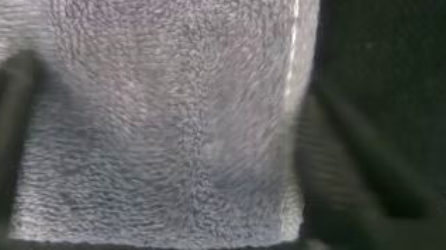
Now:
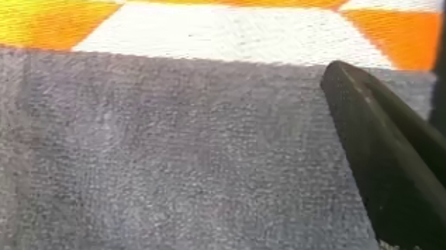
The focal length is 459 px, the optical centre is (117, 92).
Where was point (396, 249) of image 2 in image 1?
on the gripper
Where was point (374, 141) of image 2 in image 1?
on the gripper
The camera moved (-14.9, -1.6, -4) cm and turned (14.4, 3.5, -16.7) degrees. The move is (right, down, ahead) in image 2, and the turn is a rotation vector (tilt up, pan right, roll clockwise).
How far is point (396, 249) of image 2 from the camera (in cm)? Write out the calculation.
Match in image 1: it moves with the camera, so can't triangulate
Estimated depth ~ 9.1 cm
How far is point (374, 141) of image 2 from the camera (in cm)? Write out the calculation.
Match in image 1: it moves with the camera, so can't triangulate
Estimated depth ~ 9.9 cm
